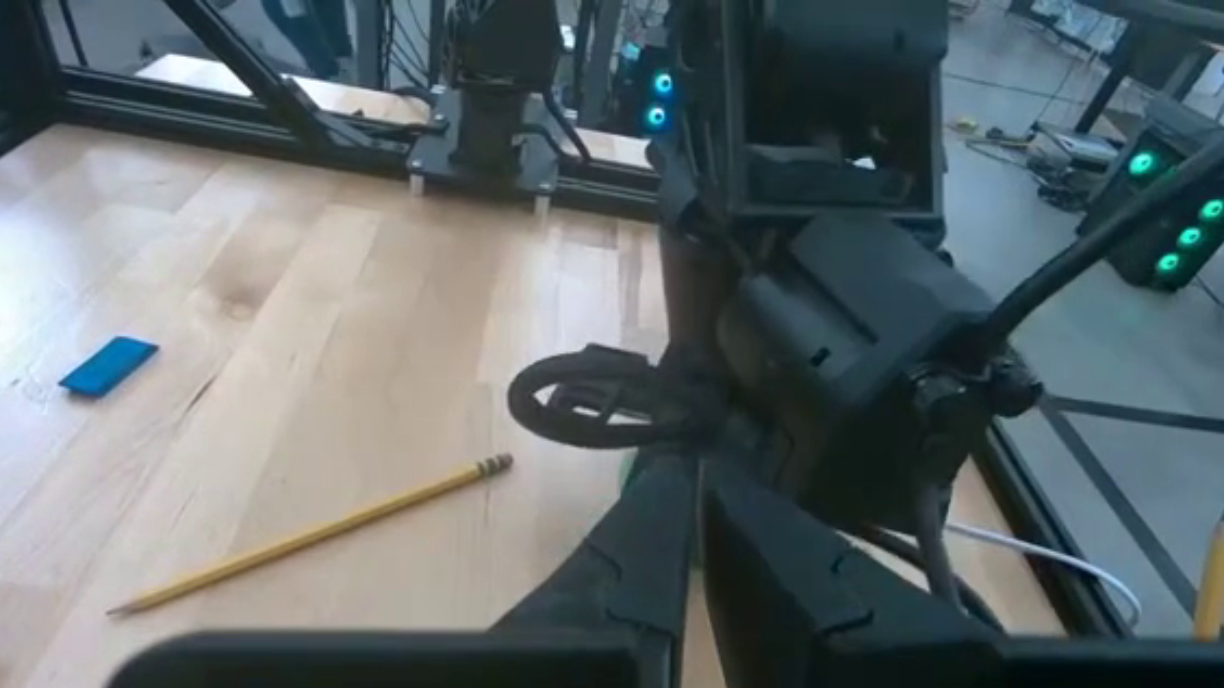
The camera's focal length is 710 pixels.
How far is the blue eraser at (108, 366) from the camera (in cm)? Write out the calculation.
Actual size ≈ 4.4 cm
Endpoints: (77, 391), (142, 341)
Size in pixels = √((142 - 77)² + (391 - 341)²) = 82 px
Distance = focal length · actual size / size in pixels = 710 · 4.4 / 82 = 38.1 cm
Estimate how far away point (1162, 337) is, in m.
2.43
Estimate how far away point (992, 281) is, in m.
2.46
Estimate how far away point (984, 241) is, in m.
2.71
